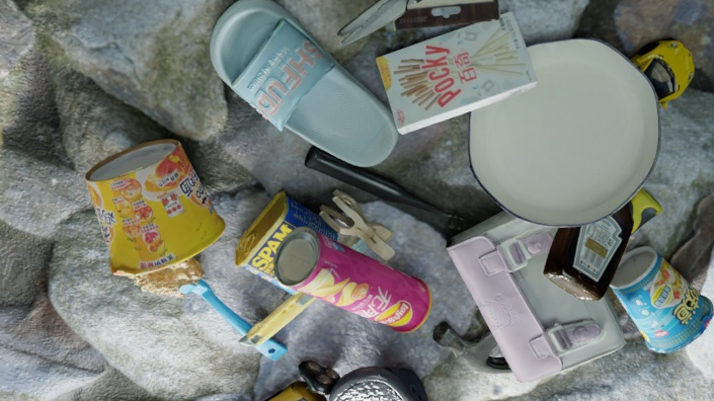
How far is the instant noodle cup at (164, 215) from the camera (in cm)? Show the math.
Opposite edges: (137, 145), (176, 263)
Actual size across the view ≈ 13.6 cm
Size in the image = √((176 - 137)² + (263 - 145)²) = 124 px
Focal length ≈ 930 px
Distance from the camera = focal length × actual size / size in the image = 930 × 13.6 / 124 = 102.0 cm
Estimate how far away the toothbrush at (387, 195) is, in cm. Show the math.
Opposite edges: (306, 154), (466, 228)
Actual size across the view ≈ 20.7 cm
Size in the image = √((466 - 306)² + (228 - 154)²) = 176 px
Distance from the camera = focal length × actual size / size in the image = 930 × 20.7 / 176 = 109.4 cm
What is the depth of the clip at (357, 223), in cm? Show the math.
Opposite edges: (324, 205), (388, 261)
Actual size across the view ≈ 10.1 cm
Size in the image = √((388 - 324)² + (261 - 205)²) = 85 px
Distance from the camera = focal length × actual size / size in the image = 930 × 10.1 / 85 = 110.5 cm
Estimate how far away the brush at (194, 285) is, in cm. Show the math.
Opposite edges: (130, 275), (281, 356)
Actual size across the view ≈ 21.2 cm
Size in the image = √((281 - 130)² + (356 - 275)²) = 171 px
Distance from the camera = focal length × actual size / size in the image = 930 × 21.2 / 171 = 115.3 cm
